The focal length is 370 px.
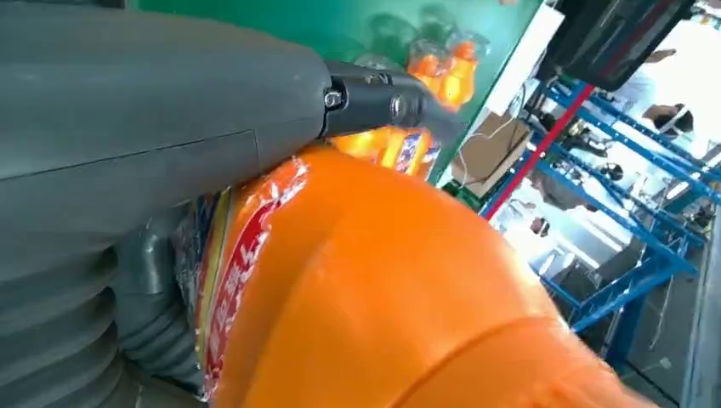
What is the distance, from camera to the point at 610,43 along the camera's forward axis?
128.4cm
